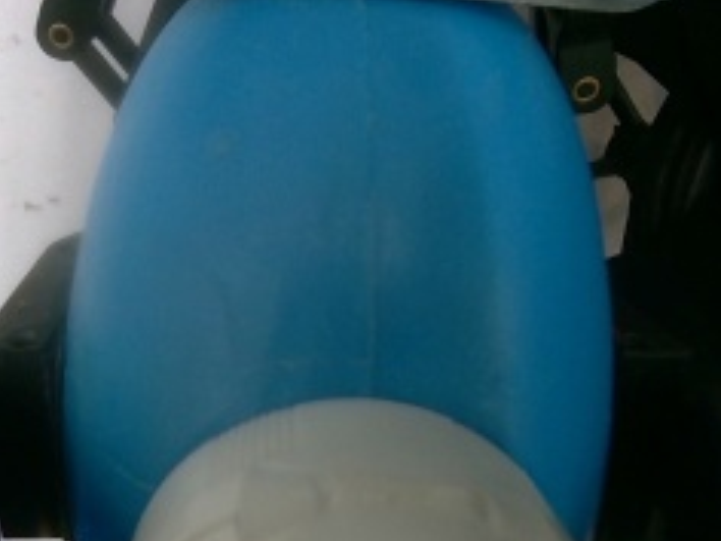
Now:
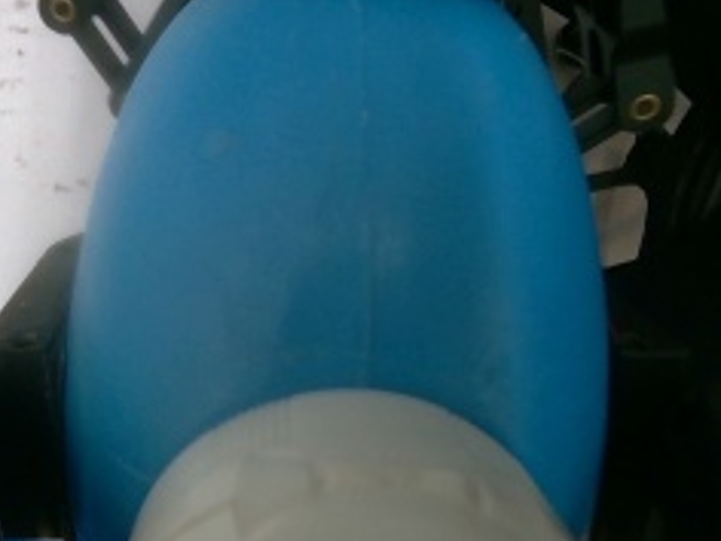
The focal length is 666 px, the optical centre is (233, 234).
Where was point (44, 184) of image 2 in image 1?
[14, 204]
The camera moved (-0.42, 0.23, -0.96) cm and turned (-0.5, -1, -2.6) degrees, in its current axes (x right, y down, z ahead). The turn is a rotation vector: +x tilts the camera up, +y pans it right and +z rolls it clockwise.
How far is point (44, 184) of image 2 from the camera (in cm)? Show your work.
In image 1: (14, 204)
Lens distortion: small
With the camera's turn undone = (14, 204) rotated by (0.5, 1, 2.6) degrees = (28, 189)
Parallax in x = 28 - 44 = -16 px
Pixels from centre = 28 - 233 = -205 px
Depth = (focal length · move right - pixels from centre · move ahead) / parallax = (666 · (-0.42) - (-205) · (-0.96)) / (-16) = (-279.72 - 196.8) / (-16) = -476.52 / (-16) = 29.8 cm
